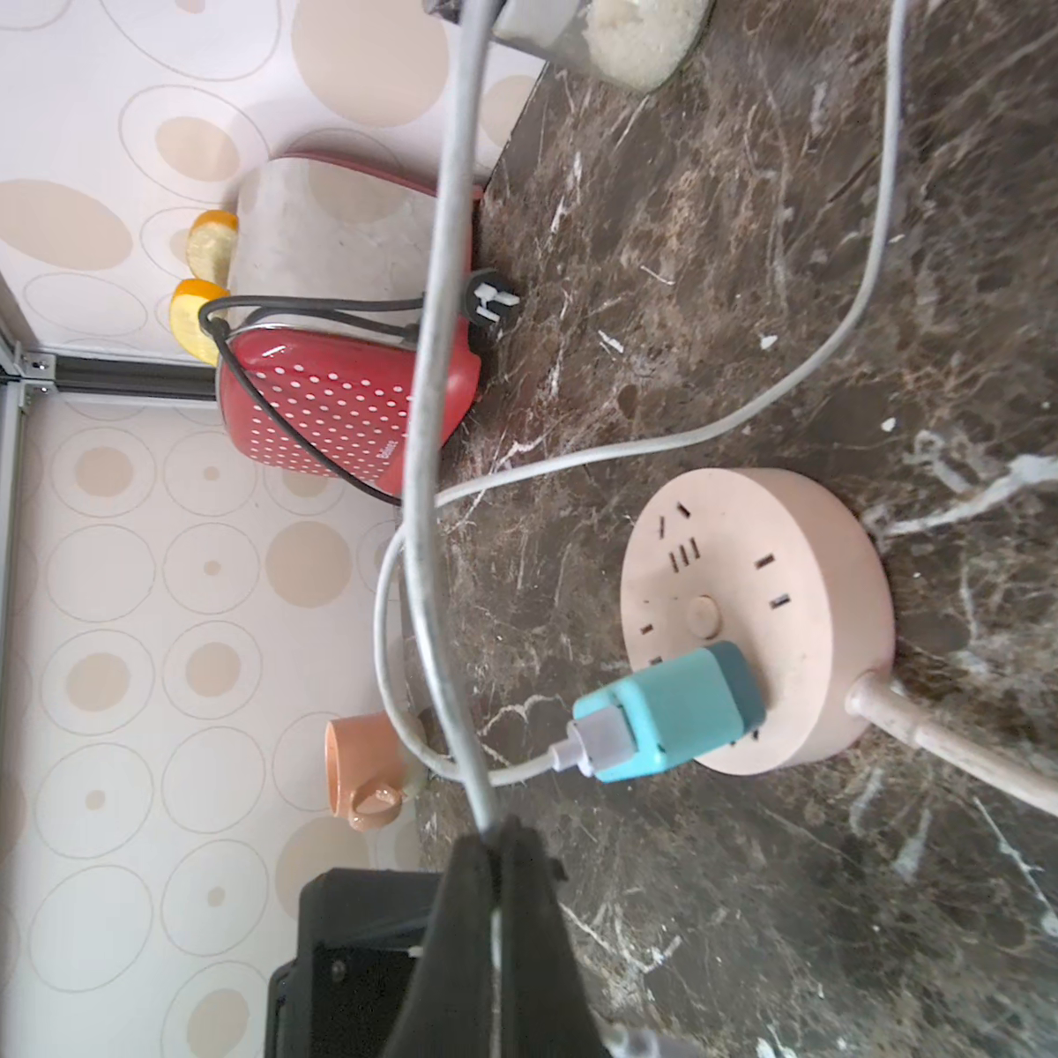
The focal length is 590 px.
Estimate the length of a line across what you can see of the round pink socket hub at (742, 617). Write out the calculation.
Physical size ≈ 10.0 cm
Edge pixels: (625, 642), (887, 587)
Size in the image = √((887 - 625)² + (642 - 587)²) = 268 px
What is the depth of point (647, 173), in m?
0.283
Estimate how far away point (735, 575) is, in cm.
19.9
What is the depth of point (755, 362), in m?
0.226
